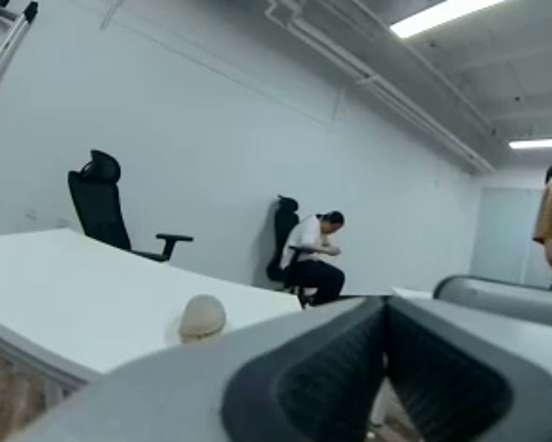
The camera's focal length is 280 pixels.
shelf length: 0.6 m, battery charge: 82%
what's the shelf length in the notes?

the shelf length is given as 0.6 m.

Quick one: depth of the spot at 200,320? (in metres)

0.52

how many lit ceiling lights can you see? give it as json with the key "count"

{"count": 2}

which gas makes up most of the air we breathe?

nitrogen

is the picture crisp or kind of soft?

it's kind of soft and blurry, without much fine detail.

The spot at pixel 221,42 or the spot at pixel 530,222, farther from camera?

spot at pixel 530,222

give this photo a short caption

gripper's view of a plain white office

